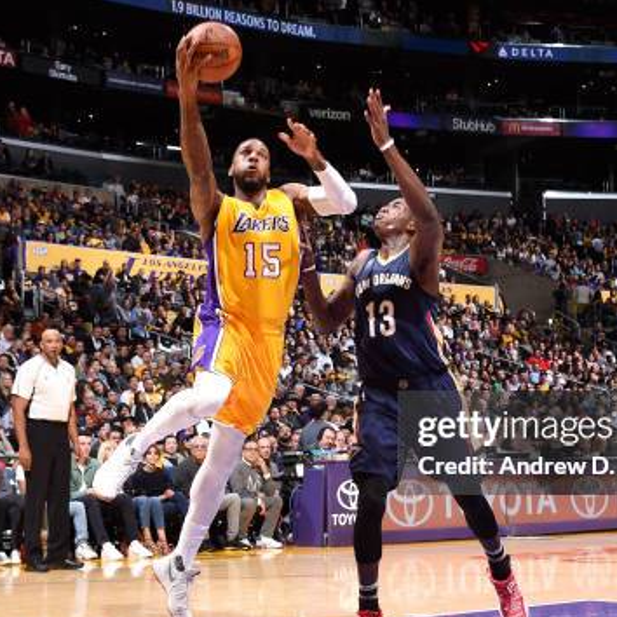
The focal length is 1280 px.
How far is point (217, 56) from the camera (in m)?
6.422
